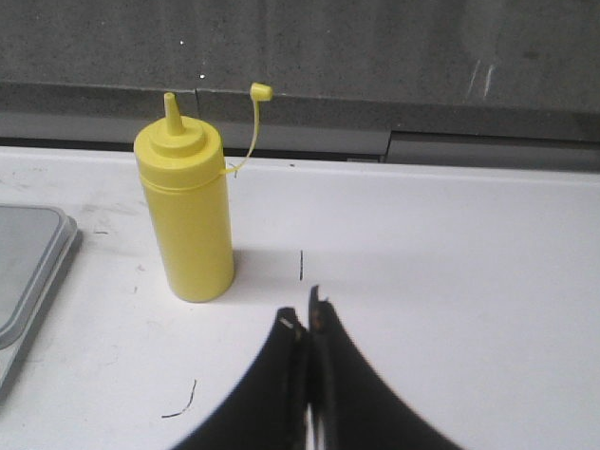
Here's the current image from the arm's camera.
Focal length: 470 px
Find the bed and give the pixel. There isn't a bed in this view.
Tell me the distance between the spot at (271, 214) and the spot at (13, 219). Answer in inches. Somewhere around 9.7 inches.
